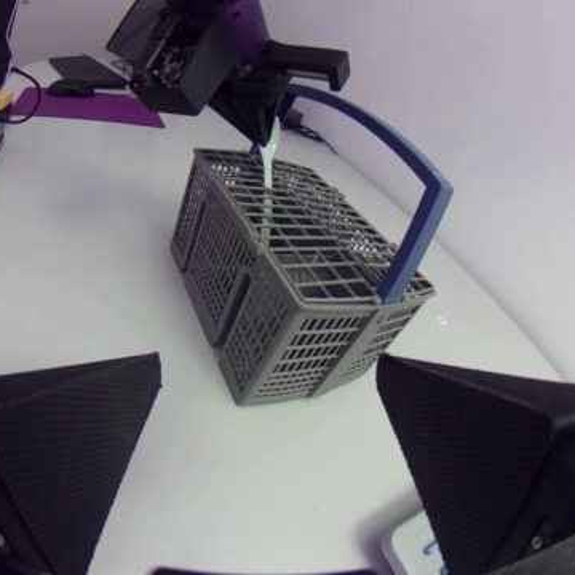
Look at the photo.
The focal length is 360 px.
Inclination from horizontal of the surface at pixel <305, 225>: 5 degrees
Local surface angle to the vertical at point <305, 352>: 2 degrees
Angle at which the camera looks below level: 34 degrees
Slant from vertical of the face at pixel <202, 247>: 2 degrees
